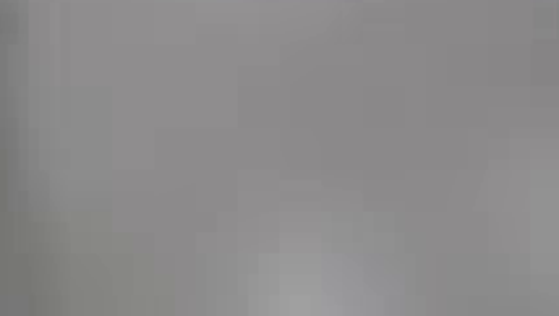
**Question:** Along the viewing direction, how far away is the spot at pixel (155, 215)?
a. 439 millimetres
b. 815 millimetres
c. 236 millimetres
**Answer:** c

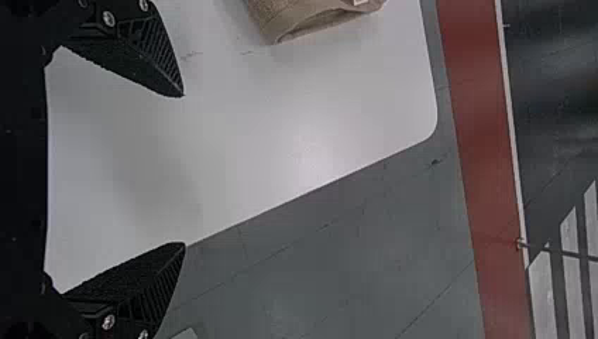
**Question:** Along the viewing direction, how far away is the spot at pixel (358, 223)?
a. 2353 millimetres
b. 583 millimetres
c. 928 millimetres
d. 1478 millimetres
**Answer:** d

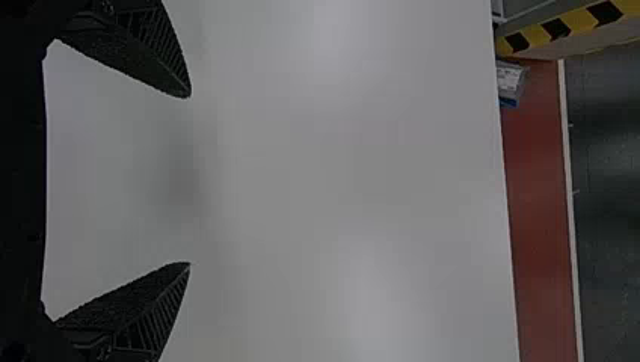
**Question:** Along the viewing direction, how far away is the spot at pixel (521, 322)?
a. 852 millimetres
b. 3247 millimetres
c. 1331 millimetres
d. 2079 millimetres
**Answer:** d

